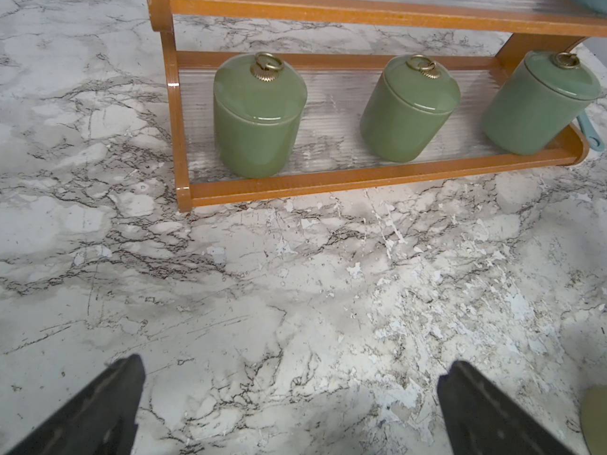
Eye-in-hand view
The horizontal offset in the image from the tool tip to the green canisters seen at <259, 119> is 0.02 m left.
Along the tool axis, the green canisters seen at <259, 119> sits beyond the tool tip by 0.17 m.
Seen from the wrist camera, the green canisters seen at <259, 119> sits off the gripper axis vertically, at 0.03 m up.
